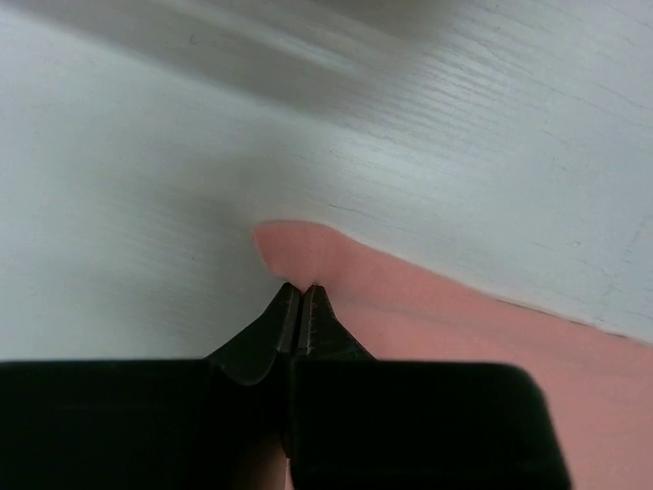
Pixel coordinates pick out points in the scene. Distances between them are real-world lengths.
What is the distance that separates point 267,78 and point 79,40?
57 mm

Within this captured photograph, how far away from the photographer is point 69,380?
0.107 feet

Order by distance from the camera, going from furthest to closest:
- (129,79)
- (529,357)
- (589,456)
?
(589,456), (529,357), (129,79)

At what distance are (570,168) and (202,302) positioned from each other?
5.61 inches

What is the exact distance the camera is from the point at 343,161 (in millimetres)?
136

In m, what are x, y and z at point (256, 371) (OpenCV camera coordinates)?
(-0.011, 0.021, 0.070)

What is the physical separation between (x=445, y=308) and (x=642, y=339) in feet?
0.297

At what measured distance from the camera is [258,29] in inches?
4.75

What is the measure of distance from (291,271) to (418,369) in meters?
0.117

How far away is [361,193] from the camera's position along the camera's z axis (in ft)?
0.460

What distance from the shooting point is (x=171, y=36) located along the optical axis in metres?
0.120

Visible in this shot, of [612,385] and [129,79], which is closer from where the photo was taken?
[129,79]

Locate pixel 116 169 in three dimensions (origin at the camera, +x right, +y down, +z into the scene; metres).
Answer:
(-0.067, -0.026, 0.133)

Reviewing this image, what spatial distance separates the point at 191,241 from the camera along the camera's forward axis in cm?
14.2

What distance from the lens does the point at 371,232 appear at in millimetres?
145

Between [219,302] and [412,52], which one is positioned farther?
[219,302]

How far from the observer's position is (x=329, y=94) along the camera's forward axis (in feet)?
0.421

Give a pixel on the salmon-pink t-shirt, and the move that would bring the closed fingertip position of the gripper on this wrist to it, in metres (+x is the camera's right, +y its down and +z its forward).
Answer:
[429,316], offset (0.049, 0.010, 0.009)
